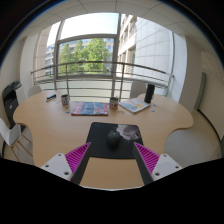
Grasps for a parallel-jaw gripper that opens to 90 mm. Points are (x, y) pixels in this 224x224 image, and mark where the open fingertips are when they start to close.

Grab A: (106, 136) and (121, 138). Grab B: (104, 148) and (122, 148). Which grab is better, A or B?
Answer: A

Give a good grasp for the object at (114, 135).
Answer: [[105, 138], [121, 140]]

